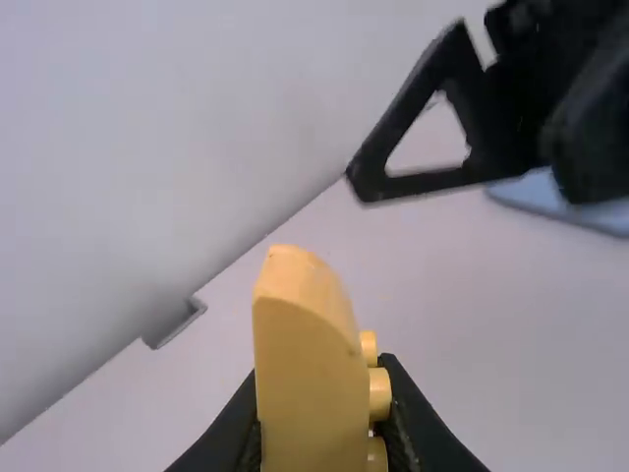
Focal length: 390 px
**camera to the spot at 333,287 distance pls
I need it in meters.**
Depth: 0.080 m.

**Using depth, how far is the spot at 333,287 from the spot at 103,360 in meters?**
About 0.398 m.

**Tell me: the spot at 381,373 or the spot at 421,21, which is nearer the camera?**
That's the spot at 381,373.

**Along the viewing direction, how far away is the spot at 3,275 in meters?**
Estimated at 0.296 m.

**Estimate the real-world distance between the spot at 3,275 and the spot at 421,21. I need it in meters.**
Just about 0.634 m.

